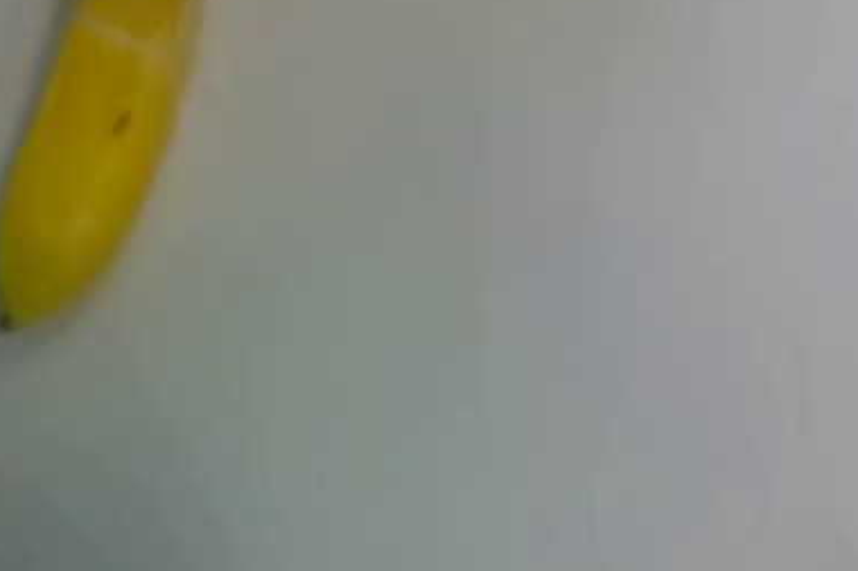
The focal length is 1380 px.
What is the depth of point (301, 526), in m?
0.339
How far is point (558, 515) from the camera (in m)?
0.337
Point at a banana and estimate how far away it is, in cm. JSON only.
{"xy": [95, 138], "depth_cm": 33.4}
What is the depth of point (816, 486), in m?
0.337
